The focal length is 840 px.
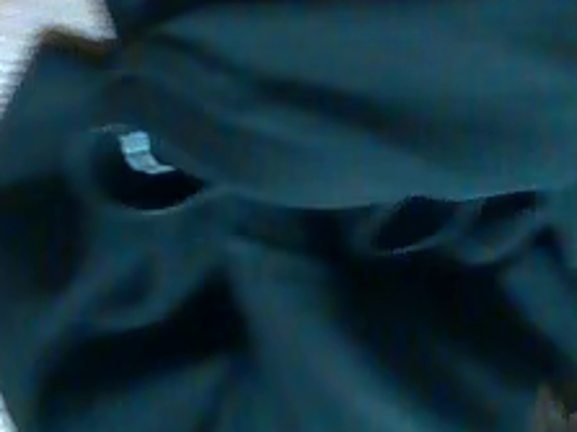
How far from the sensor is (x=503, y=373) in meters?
0.235

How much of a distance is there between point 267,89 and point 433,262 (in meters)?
0.076

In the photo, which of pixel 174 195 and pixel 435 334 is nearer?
pixel 174 195

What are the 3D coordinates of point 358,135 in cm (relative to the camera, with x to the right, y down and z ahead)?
(1.6, -1.9, 19.7)

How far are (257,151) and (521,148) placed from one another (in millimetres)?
63

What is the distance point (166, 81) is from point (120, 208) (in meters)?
0.038

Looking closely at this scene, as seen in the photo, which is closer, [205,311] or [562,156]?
[562,156]

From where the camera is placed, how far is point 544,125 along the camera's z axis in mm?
207

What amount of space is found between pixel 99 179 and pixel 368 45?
2.91 inches

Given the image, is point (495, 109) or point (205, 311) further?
point (205, 311)

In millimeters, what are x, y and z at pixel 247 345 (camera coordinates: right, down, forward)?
(-12, 35, 233)

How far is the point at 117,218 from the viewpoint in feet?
0.711

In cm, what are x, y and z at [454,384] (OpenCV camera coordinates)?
(4.3, 4.3, 23.2)

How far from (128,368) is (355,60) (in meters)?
0.102

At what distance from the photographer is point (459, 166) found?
0.660 ft

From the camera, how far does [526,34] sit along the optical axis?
0.678 ft

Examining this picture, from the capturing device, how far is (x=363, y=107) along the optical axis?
19.8 cm

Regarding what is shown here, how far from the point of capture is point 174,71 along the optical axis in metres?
0.192

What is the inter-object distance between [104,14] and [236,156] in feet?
0.194

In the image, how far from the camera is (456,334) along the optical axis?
23.7 cm

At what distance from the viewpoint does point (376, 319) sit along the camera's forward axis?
23.0 cm
